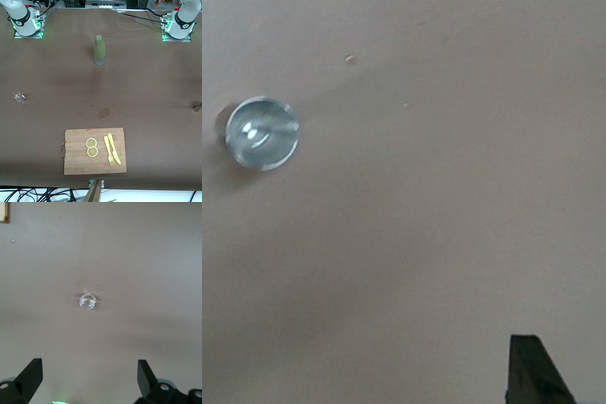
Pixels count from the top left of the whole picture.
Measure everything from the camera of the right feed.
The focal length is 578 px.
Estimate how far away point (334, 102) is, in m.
0.52
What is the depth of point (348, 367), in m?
0.54
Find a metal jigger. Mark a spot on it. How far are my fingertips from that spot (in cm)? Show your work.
Where the fingertips would meet: pixel (341, 344), depth: about 16.4 cm
Metal jigger: pixel (262, 132), depth: about 38.8 cm
Forward = object depth - fingertip depth = 38.8 - 16.4 = 22.4 cm
Right of the fingertips: about -6.8 cm
Down from the fingertips: about -5.8 cm
Straight-line distance = sqrt(forward^2 + right^2 + down^2) = sqrt(22.4^2 + (-6.8)^2 + (-5.8)^2) = 24.1 cm
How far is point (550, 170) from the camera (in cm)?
61.2
